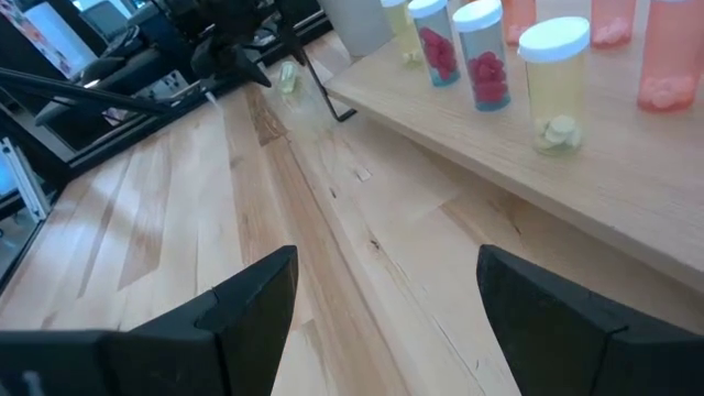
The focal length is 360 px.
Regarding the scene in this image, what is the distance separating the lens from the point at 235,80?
0.662 m

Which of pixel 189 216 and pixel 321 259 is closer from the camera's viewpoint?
pixel 321 259

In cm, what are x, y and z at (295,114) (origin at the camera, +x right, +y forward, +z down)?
(-7.9, 47.3, -11.2)

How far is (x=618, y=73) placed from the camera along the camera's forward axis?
21.3 centimetres

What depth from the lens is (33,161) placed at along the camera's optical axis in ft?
1.984

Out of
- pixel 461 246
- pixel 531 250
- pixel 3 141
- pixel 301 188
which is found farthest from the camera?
pixel 3 141

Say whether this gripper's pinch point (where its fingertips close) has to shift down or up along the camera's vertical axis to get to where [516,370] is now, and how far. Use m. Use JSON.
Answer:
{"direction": "down", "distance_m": 0.022}

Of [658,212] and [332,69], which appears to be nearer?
[658,212]

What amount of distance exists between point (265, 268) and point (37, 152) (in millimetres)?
744

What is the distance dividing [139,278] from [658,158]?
1.329 ft

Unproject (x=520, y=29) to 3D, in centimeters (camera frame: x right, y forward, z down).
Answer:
(13.0, 27.8, -13.4)

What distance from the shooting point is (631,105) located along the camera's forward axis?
190mm

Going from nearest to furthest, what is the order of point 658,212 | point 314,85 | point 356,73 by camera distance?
point 658,212
point 356,73
point 314,85

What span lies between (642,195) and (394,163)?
0.189 metres

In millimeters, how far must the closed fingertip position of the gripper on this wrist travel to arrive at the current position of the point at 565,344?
52

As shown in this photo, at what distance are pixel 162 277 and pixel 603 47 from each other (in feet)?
1.304

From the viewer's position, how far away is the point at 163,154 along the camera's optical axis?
56.1 cm

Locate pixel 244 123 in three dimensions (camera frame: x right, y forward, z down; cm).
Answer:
(-16.0, 51.8, -11.0)

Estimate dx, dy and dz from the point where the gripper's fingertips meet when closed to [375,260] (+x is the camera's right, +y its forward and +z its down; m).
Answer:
(0.004, 0.137, 0.023)

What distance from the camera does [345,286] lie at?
24.1 cm

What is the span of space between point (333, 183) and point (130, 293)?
21.7cm

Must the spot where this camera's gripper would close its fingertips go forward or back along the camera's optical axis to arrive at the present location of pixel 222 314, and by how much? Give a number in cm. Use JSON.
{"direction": "back", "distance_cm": 4.5}

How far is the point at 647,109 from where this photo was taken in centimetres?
18.2

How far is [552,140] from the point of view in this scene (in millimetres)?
181

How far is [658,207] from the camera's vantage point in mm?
146

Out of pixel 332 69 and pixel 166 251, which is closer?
pixel 166 251

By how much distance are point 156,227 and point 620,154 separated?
42.8 centimetres
